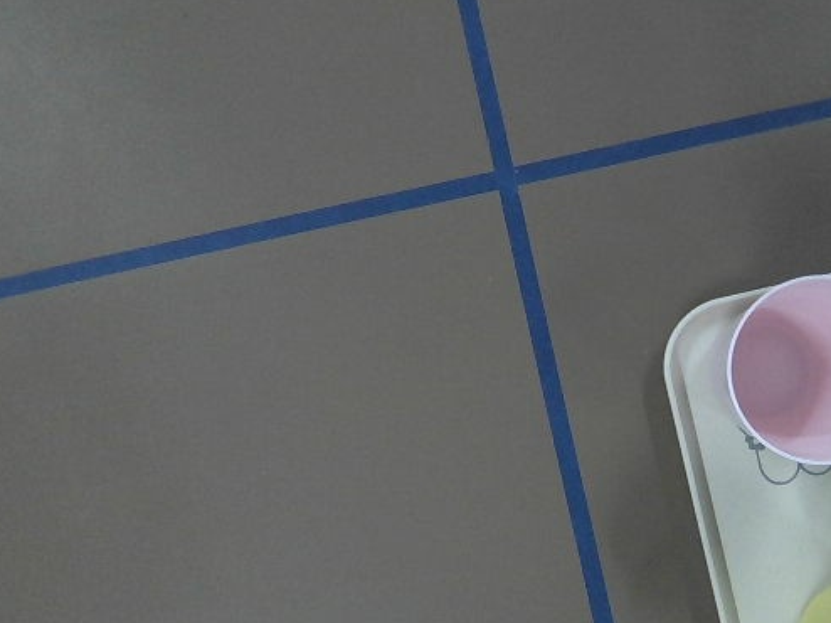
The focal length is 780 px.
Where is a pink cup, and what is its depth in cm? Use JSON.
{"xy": [820, 351], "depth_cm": 39.1}
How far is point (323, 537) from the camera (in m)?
0.398
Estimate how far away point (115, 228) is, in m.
0.401
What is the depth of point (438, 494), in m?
0.399
